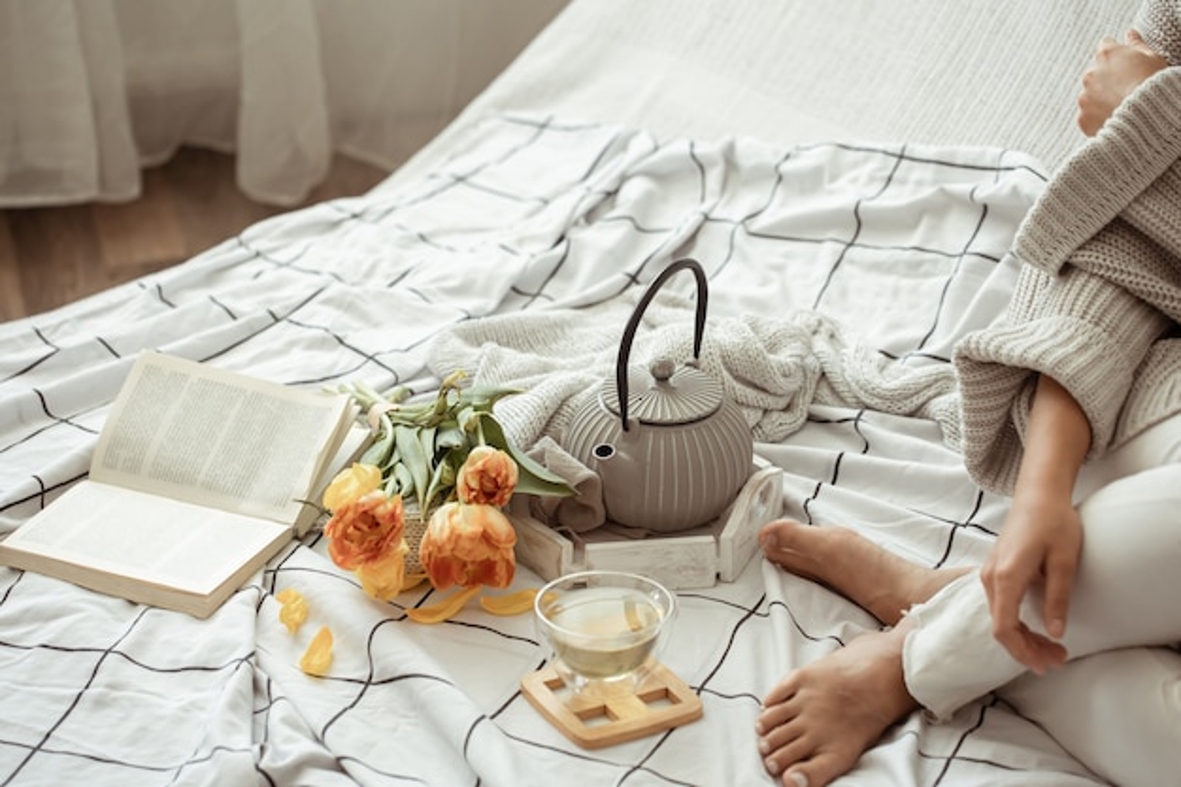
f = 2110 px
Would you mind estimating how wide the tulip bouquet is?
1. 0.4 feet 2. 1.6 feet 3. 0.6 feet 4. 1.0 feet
3. 0.6 feet
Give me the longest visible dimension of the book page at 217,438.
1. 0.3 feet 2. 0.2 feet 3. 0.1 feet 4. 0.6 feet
4. 0.6 feet
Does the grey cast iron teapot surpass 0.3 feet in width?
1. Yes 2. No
1. Yes
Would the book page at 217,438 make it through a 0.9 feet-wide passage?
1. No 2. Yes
2. Yes
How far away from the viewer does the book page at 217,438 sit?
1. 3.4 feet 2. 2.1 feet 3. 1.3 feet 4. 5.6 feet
4. 5.6 feet
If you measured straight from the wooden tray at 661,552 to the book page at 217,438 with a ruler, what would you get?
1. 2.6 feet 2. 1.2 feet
2. 1.2 feet
